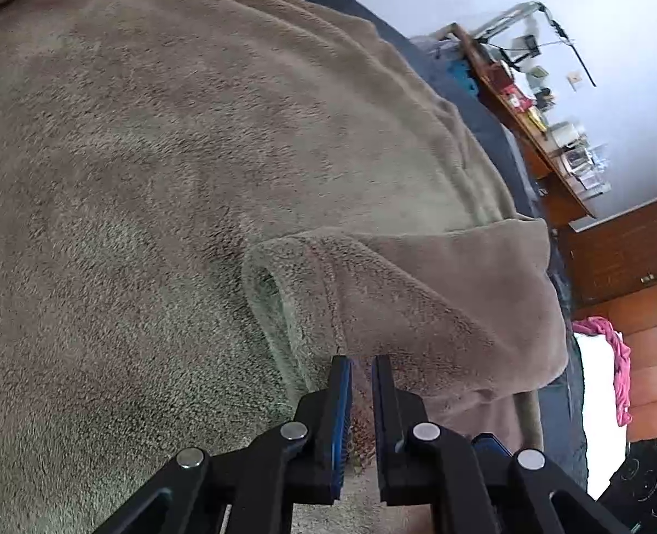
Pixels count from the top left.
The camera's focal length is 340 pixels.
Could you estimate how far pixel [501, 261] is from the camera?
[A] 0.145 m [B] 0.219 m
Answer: B
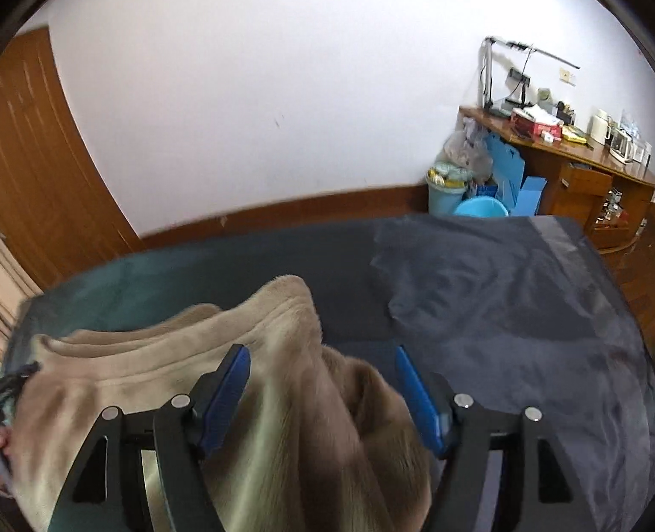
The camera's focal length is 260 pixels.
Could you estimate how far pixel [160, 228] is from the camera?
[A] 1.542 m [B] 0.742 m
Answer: A
